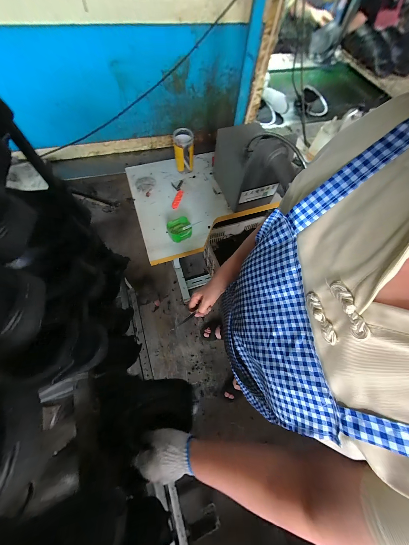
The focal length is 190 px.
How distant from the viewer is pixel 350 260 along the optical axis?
6.95 inches

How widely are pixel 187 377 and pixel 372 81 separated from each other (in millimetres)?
2886

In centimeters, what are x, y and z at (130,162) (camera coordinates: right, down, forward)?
(-44.2, -66.0, 113.7)

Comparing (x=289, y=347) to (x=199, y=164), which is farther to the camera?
(x=199, y=164)

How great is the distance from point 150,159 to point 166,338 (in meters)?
1.203

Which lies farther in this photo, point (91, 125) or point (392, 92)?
point (392, 92)

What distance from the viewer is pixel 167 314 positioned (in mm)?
1485

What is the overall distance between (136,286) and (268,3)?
154.2cm

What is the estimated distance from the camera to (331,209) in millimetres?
197

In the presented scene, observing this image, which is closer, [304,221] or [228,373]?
[304,221]

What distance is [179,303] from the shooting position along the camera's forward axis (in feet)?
5.129

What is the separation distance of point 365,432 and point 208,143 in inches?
54.55

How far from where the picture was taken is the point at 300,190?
25.2 centimetres

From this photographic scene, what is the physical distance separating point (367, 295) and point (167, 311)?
4.709 ft

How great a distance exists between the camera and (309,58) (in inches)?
70.19

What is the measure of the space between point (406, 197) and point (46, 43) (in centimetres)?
133.4

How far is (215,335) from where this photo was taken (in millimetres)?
1409

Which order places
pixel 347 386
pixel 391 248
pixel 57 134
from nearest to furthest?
pixel 391 248 → pixel 347 386 → pixel 57 134

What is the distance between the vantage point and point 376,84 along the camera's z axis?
5.456 feet

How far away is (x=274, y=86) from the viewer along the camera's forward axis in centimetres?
156.9

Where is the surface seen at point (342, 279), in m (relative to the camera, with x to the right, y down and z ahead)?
(0.131, 0.007, 0.179)

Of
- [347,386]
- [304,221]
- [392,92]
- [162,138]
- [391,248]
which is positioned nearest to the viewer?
[391,248]

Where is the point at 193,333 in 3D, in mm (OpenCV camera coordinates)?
(-78, 450, 1399)
